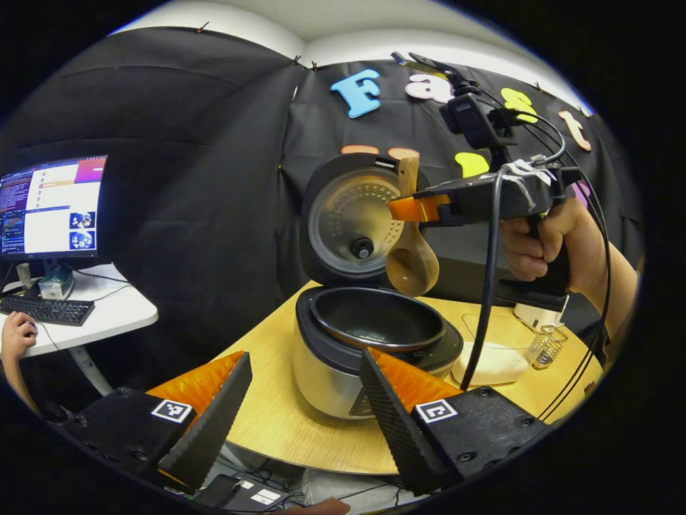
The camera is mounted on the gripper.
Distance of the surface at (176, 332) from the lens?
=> Close to 26.4 in.
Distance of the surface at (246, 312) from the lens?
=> Close to 35.0 in.
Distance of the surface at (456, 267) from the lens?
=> Close to 29.4 in.
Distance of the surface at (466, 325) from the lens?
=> Close to 22.4 in.
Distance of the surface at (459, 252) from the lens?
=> Close to 29.0 in.
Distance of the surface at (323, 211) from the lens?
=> Close to 12.6 in.
